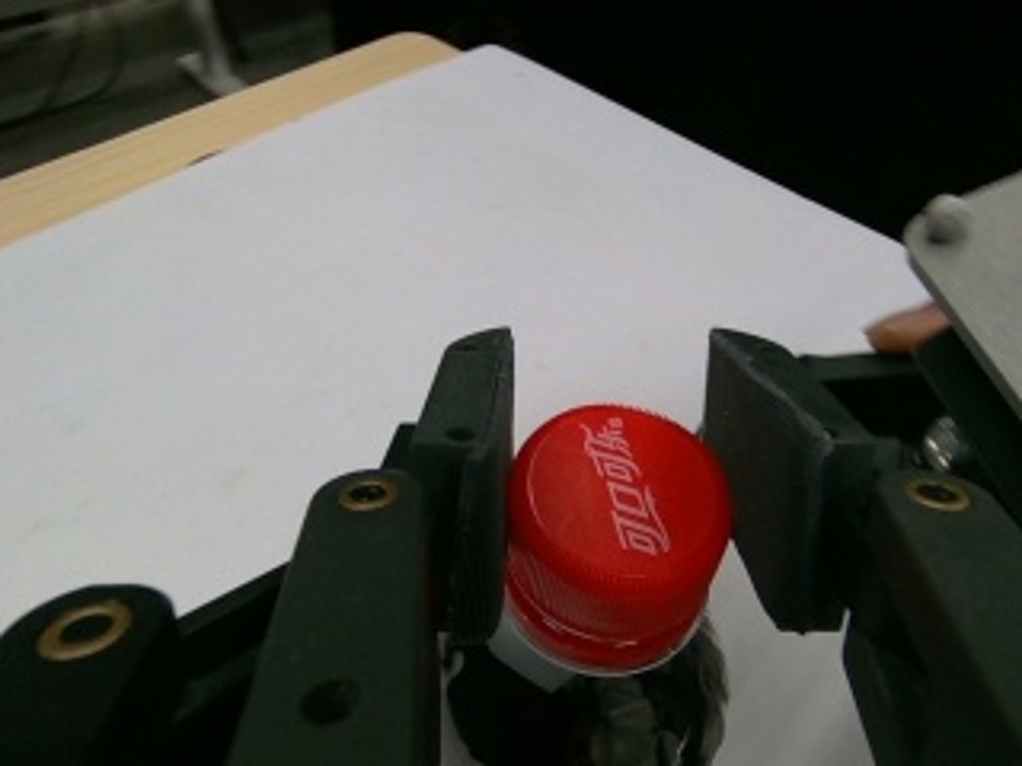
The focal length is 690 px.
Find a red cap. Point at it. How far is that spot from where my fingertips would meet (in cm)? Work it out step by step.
Where the fingertips would meet: at (625, 422), depth ≈ 11.2 cm
Red cap: at (621, 499), depth ≈ 9.1 cm
Forward = object depth − fingertip depth = 9.1 − 11.2 = -2.1 cm
Right of the fingertips ≈ -0.3 cm
Down from the fingertips ≈ 0.9 cm
Total distance = √(forward² + right² + down²) = √((-2.1)² + (-0.3)² + 0.9²) = 2.3 cm
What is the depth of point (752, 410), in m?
0.094
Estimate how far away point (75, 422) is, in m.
0.308
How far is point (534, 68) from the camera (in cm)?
54.9
